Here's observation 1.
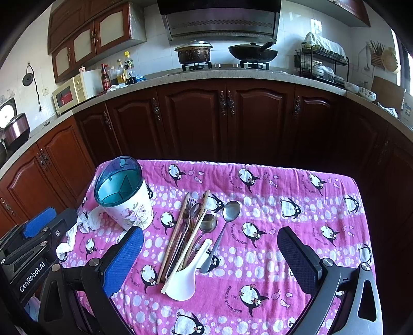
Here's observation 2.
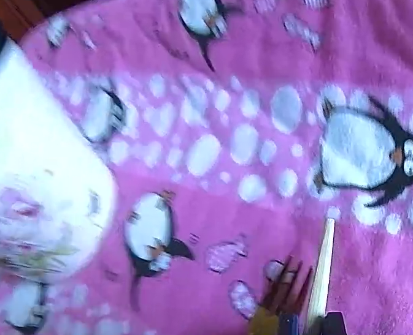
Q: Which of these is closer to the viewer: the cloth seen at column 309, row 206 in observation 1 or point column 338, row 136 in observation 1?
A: the cloth seen at column 309, row 206 in observation 1
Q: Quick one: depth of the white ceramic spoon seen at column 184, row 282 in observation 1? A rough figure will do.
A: 24 centimeters
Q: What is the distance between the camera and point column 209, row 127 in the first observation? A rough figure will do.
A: 92 centimeters
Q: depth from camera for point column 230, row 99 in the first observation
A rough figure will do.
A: 79 centimeters
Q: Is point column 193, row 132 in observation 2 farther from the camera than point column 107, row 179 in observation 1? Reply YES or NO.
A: NO
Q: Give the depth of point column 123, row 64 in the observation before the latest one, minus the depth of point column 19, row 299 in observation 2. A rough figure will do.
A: 66 centimeters
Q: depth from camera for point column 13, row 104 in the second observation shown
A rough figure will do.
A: 16 centimeters
